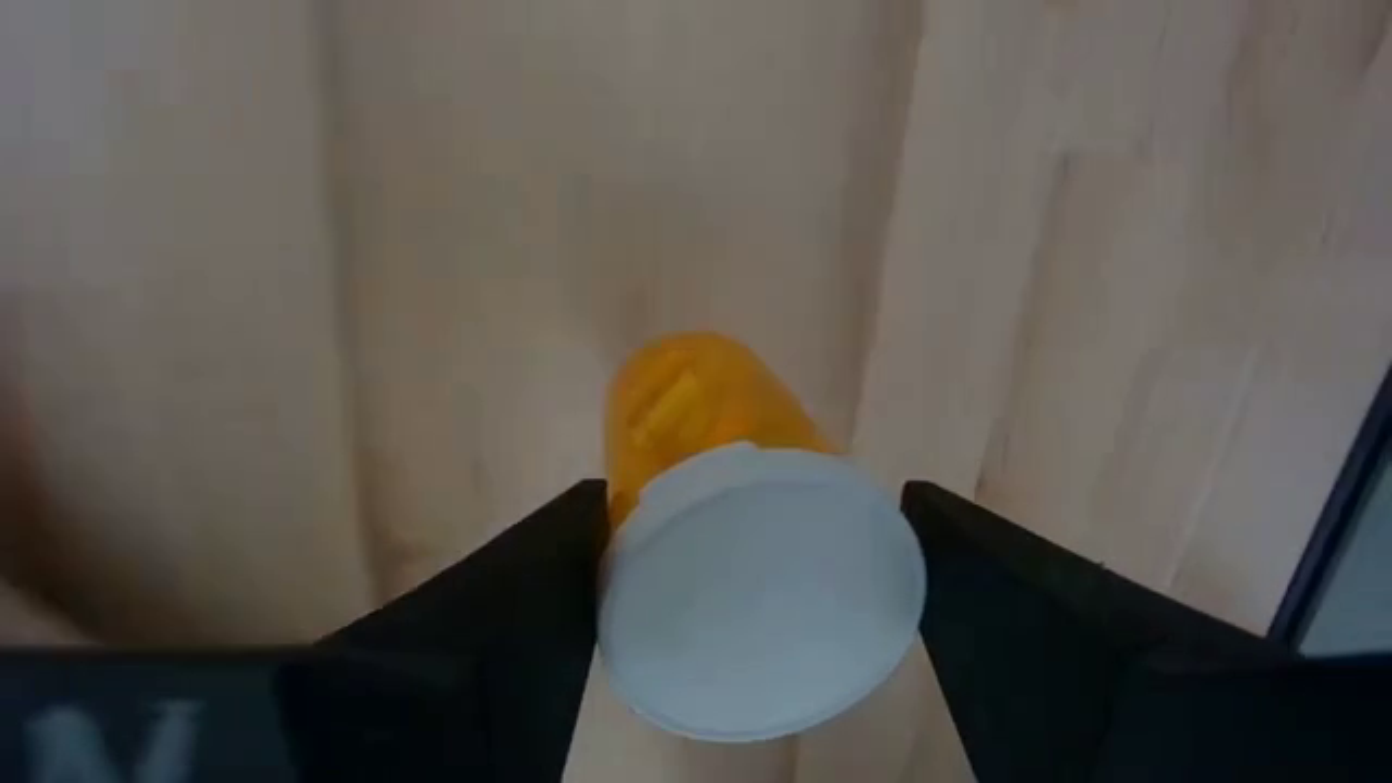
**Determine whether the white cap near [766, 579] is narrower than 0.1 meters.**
yes

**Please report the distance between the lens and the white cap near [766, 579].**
roughly 89 millimeters

